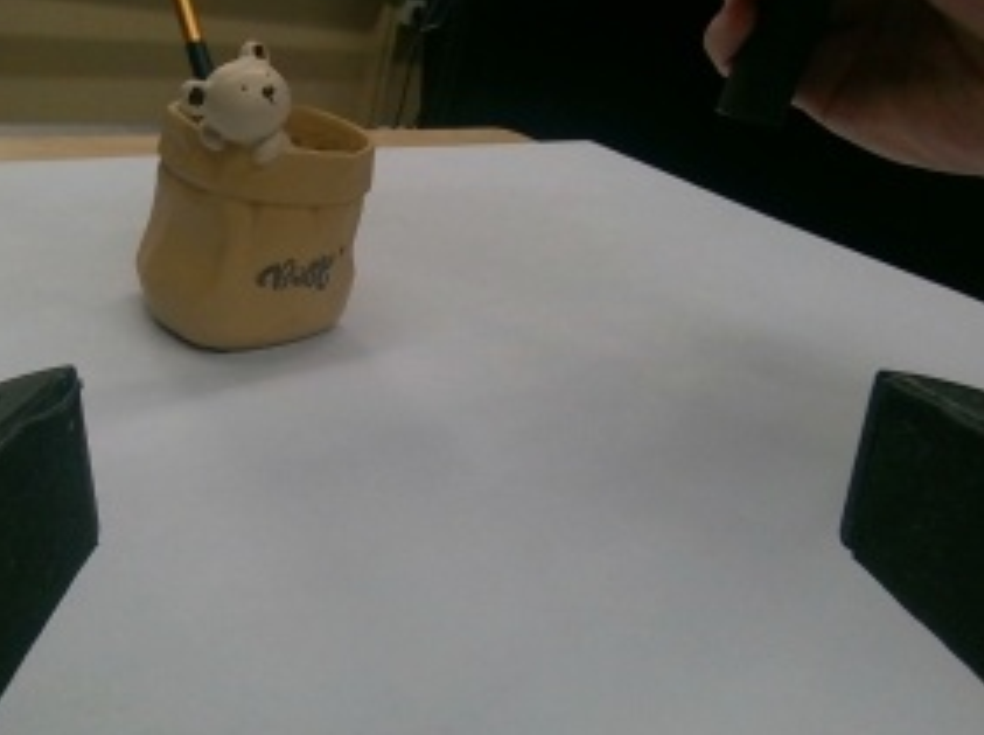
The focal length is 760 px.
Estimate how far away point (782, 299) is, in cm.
46.8
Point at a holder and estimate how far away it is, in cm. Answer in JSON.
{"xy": [250, 250], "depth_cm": 26.4}
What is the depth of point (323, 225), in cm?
27.6
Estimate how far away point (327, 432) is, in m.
0.257
